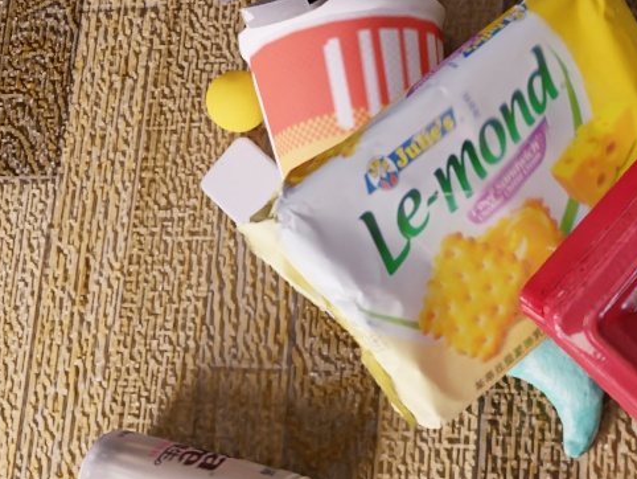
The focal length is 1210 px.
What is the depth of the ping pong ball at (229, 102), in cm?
78.8
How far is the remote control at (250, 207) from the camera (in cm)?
77.2
